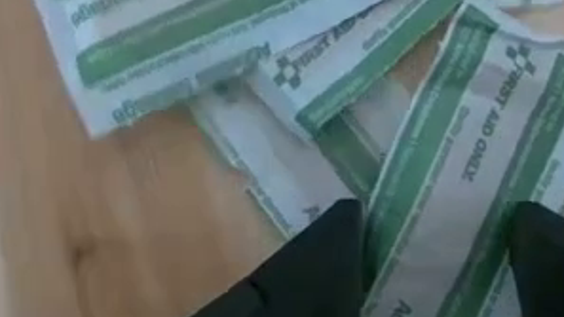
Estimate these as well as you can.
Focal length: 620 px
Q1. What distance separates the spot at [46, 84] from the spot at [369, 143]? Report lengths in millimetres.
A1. Estimated: 54mm.

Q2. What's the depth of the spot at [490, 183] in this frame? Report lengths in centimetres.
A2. 9.6cm, roughly.

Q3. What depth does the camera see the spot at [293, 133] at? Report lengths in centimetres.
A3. 10.0cm.

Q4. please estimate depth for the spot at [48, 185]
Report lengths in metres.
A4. Its depth is about 0.107m.

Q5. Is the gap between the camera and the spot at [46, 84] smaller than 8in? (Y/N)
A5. Y

